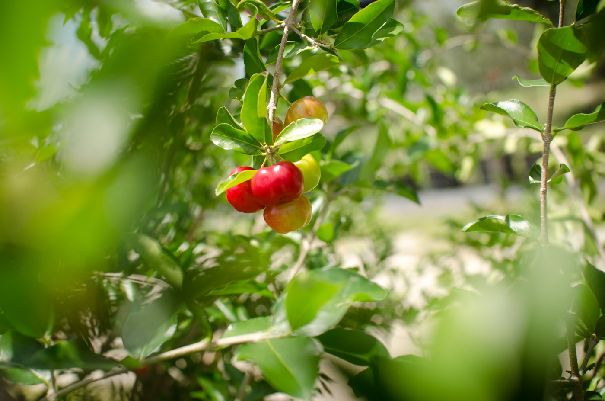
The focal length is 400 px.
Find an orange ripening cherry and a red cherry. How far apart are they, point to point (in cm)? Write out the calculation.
Orange ripening cherry: at (288, 215), depth ≈ 17.2 cm
Red cherry: at (278, 183), depth ≈ 15.5 cm
Offset in the image plane ≈ 1.3 cm
Depth offset = 17.2 - 15.5 = 1.7 cm
Straight-line distance = √(offset in the image plane² + depth offset²) = √(1.3² + 1.7²) = 2.1 cm
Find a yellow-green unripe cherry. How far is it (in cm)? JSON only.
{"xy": [309, 171], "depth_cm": 18.1}
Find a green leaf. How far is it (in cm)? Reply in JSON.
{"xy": [331, 304], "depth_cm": 13.8}
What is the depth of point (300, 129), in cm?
14.7
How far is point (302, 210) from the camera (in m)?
0.175
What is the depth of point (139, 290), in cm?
20.7
